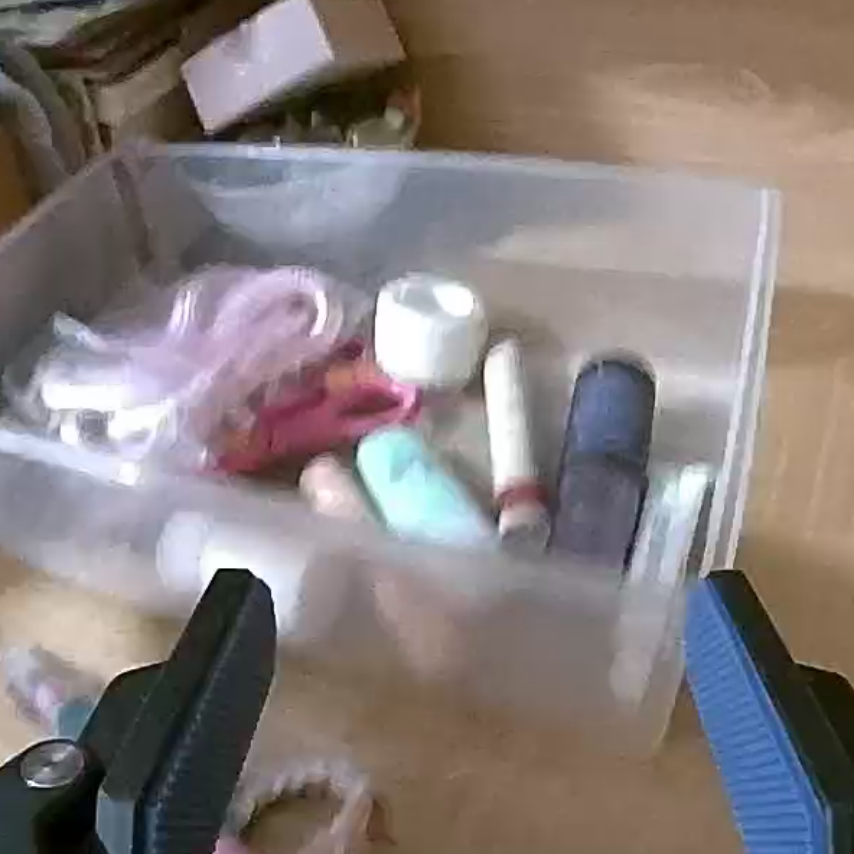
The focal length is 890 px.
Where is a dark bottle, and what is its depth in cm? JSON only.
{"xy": [608, 455], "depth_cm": 25.0}
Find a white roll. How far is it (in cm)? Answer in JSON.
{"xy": [427, 326], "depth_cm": 29.6}
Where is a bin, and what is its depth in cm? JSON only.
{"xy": [661, 609], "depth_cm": 16.2}
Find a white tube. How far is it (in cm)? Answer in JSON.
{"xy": [509, 432], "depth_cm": 27.3}
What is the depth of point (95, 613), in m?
0.26
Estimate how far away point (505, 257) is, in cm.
31.4
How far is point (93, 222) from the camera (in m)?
0.33
